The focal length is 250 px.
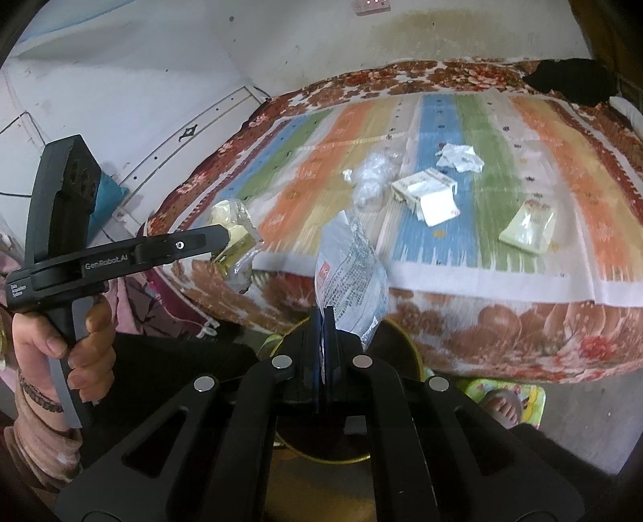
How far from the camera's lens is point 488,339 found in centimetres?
28.0

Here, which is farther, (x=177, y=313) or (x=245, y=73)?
(x=245, y=73)

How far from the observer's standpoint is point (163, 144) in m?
0.98

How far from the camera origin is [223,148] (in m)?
1.10

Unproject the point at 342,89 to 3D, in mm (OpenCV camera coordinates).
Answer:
(120, -842, 1057)

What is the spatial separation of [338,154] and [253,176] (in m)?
0.28

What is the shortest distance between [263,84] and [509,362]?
180.4cm

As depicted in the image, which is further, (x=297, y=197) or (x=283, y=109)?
(x=283, y=109)

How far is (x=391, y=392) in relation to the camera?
0.06 meters

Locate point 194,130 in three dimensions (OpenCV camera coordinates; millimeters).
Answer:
(-674, -670, 1092)

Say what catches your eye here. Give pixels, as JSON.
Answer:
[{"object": "printed clear bag", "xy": [351, 277]}]

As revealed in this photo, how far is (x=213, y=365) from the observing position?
36.2 centimetres

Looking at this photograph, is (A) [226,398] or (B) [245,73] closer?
(A) [226,398]

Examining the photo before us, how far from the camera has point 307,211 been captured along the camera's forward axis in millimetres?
492

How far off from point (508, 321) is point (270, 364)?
0.32 meters

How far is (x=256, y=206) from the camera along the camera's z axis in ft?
1.94

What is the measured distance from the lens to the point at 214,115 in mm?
1177

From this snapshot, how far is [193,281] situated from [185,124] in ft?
3.16
